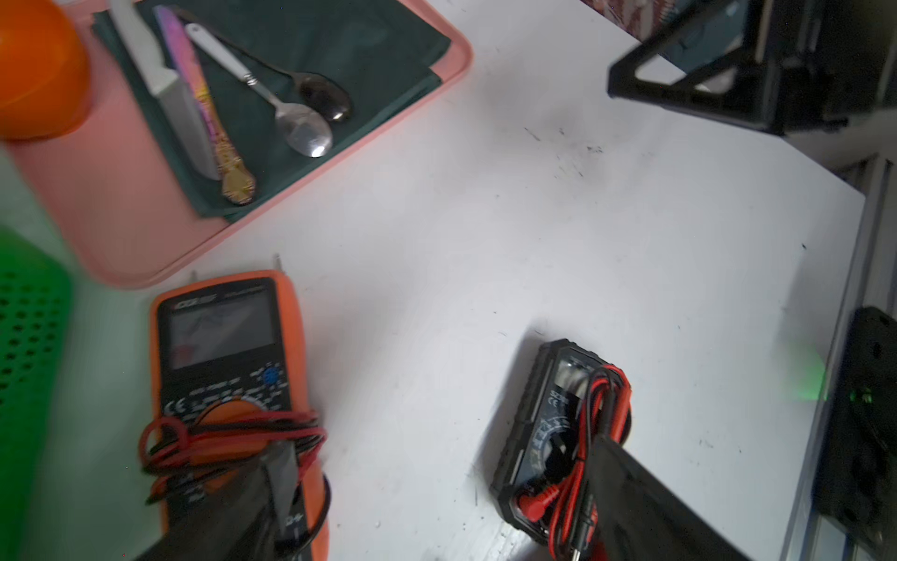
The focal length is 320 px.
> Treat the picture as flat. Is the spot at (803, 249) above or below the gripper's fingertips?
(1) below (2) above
2
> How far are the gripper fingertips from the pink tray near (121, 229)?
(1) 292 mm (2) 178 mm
1
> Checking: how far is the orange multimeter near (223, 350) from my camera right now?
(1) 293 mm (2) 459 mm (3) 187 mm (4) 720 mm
3
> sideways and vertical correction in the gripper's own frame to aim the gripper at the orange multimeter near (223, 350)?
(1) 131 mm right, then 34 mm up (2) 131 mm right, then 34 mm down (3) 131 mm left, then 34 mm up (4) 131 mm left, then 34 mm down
4
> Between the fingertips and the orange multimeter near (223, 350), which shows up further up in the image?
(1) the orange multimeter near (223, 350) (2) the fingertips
1
